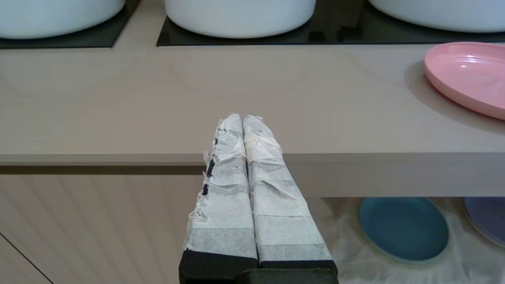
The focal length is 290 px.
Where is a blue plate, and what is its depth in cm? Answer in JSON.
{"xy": [403, 223], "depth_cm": 66.7}
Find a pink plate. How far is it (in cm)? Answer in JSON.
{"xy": [463, 64], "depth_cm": 41.3}
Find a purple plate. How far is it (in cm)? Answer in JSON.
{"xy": [484, 214], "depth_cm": 64.3}
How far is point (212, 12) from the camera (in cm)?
44.2
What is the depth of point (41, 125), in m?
0.347
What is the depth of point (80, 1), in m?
0.466
